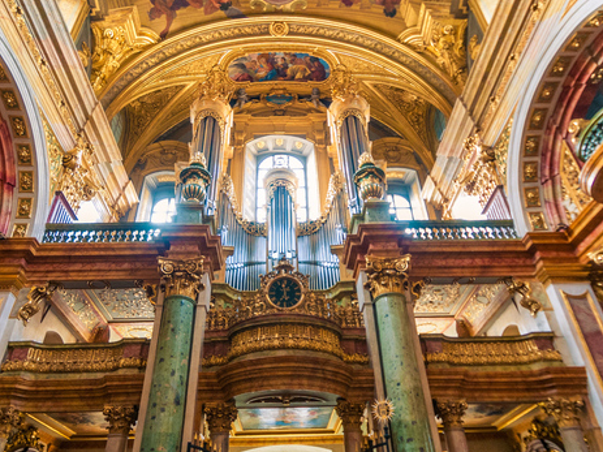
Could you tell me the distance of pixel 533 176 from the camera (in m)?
10.3

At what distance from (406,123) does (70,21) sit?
10336 mm

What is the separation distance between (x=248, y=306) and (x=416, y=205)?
8793 millimetres

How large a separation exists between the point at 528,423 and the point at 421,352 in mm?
3466

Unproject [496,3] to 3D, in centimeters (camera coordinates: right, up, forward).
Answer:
(457, 521, 1148)

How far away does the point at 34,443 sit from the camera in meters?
9.08

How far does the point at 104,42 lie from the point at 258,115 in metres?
6.11

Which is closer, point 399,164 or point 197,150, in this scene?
point 197,150

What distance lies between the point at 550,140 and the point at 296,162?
8.86 m

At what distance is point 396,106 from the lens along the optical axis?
1614cm

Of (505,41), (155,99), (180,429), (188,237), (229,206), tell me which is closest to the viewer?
(180,429)

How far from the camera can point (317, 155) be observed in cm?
1630

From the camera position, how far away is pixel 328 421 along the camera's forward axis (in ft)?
33.5

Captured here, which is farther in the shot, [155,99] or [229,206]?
[155,99]

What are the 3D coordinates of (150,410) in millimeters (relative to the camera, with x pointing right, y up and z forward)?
(-2245, -2748, 6738)

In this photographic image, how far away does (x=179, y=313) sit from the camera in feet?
25.6

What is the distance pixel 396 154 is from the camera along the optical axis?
55.3ft

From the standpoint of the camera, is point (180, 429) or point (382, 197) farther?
point (382, 197)

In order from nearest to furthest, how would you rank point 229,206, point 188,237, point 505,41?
point 188,237 → point 505,41 → point 229,206

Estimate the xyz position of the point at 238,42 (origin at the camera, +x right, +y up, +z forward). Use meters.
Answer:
(-1.96, 5.66, 14.76)

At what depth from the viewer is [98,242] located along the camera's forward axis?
922cm

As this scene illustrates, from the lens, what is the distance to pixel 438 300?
11419mm

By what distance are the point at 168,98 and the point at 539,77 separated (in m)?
11.3
